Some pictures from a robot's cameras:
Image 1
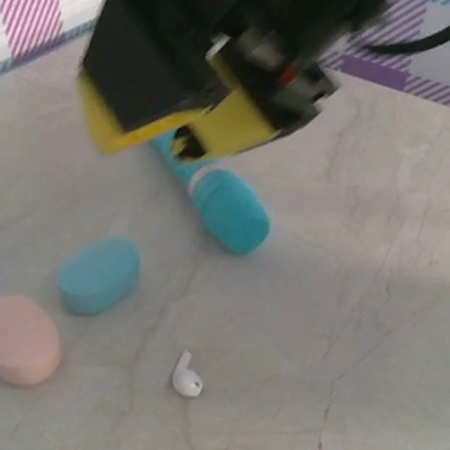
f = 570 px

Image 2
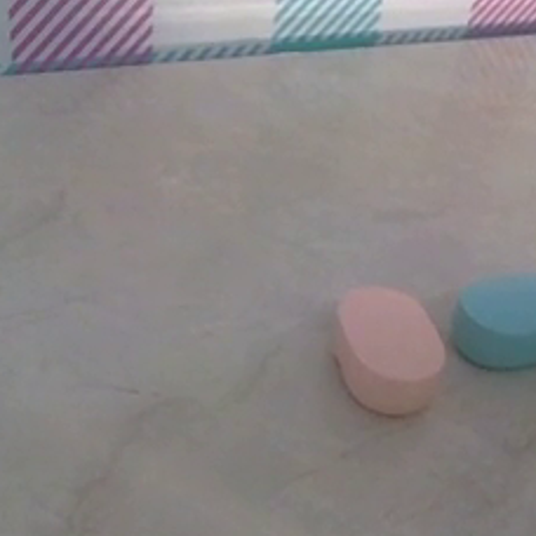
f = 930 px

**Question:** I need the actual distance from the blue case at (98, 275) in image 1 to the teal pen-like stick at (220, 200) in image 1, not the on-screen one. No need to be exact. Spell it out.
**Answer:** One hundred four millimetres.

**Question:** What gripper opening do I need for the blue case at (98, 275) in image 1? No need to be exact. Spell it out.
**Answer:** Fifty-seven millimetres.

